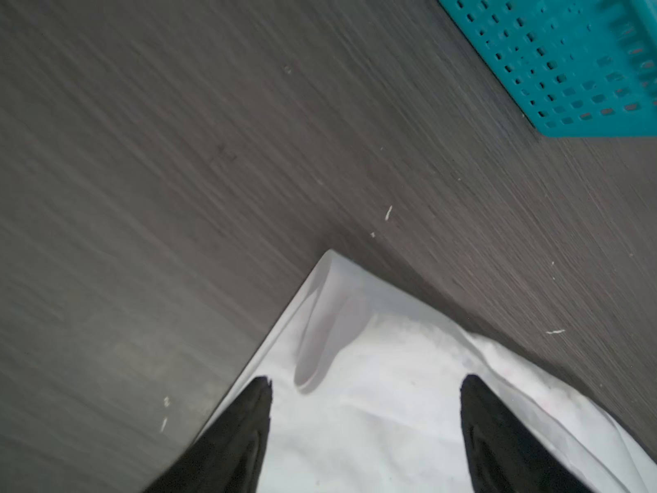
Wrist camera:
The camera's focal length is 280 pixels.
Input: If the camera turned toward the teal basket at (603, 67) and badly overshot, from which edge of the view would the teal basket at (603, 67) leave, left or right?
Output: left
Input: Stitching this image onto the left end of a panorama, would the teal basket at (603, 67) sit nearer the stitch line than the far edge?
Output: yes
